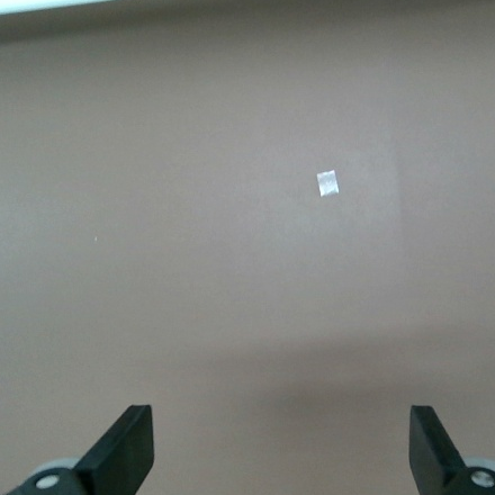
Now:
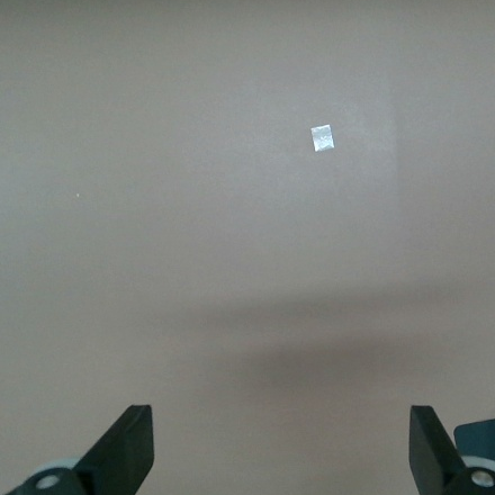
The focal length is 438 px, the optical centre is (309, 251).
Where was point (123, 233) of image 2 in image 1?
[137, 275]
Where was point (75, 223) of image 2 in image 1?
[93, 265]
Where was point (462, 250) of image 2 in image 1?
[467, 290]
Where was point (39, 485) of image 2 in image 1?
on the gripper
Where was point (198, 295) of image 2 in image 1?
[208, 335]
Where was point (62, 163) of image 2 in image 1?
[82, 209]
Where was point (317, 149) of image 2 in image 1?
[323, 193]
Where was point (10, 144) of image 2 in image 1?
[36, 192]
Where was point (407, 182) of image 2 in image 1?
[410, 224]
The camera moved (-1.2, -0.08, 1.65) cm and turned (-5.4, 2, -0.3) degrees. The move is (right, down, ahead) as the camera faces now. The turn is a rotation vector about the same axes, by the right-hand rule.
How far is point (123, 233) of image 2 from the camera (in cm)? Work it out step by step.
Same point in image 1: (137, 275)
Lens distortion: small
Without the rotation = (137, 275) rotated by (5.4, -2, 0.3) degrees = (119, 233)
Disparity in x = 119 - 123 = -4 px, too small to triangulate
Depth by eye ~ 57.5 cm
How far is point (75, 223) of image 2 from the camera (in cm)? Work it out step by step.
Same point in image 1: (93, 265)
Lens distortion: small
Without the rotation = (93, 265) rotated by (5.4, -2, 0.3) degrees = (73, 222)
Disparity in x = 73 - 75 = -2 px, too small to triangulate
Depth by eye ~ 57.6 cm
